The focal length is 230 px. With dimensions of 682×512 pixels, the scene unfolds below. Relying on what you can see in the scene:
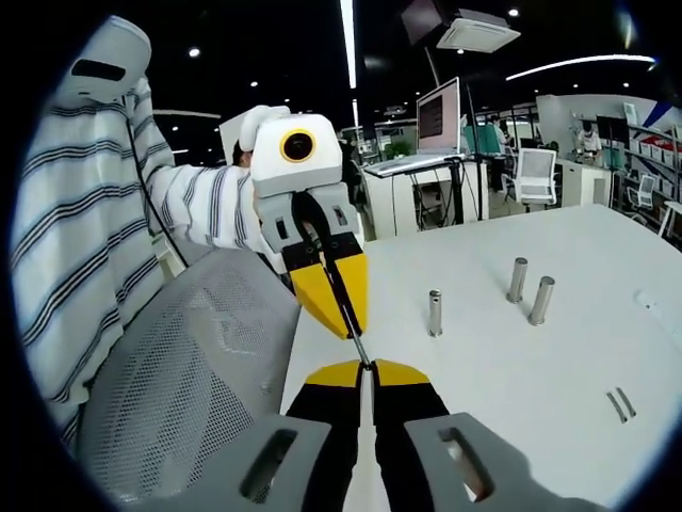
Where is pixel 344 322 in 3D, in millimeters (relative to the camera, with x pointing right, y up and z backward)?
(-6, -33, -118)

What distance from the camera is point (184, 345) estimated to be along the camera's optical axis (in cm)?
18.2

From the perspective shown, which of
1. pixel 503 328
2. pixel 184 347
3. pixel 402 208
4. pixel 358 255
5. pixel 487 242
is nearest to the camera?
pixel 358 255

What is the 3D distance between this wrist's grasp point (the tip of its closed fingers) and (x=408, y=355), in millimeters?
136

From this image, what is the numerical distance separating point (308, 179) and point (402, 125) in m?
5.571

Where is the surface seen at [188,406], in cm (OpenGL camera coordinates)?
(-16.7, -14.5, -14.2)

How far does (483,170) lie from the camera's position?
5.522 ft

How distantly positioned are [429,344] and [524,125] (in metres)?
6.279

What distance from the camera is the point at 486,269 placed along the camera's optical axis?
0.352m

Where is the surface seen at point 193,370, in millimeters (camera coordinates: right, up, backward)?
(-174, -117, -174)

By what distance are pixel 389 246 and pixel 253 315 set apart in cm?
33.1

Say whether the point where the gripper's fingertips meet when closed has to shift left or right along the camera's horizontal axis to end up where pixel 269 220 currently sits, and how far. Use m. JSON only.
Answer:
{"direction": "left", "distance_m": 0.069}

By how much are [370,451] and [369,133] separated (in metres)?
5.548

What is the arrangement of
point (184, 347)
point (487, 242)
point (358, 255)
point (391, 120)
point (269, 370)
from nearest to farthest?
1. point (358, 255)
2. point (184, 347)
3. point (269, 370)
4. point (487, 242)
5. point (391, 120)

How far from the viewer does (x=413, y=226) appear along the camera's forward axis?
1997 mm

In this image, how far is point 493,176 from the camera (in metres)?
2.916

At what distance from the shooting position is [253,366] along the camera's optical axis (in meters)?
0.244

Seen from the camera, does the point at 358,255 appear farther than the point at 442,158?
No

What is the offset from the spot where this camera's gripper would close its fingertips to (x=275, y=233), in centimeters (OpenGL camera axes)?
(-6.0, 8.1, -2.5)

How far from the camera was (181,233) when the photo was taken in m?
0.263

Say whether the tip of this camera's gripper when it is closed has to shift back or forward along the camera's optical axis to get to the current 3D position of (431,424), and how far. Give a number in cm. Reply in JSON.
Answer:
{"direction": "back", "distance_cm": 7.3}

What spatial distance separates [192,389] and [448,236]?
1.804 feet

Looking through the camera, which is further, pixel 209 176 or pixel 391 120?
pixel 391 120

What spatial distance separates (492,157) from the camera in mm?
1371

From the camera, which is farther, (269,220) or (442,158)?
(442,158)

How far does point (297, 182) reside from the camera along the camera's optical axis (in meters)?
0.171

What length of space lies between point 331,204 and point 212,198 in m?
0.180
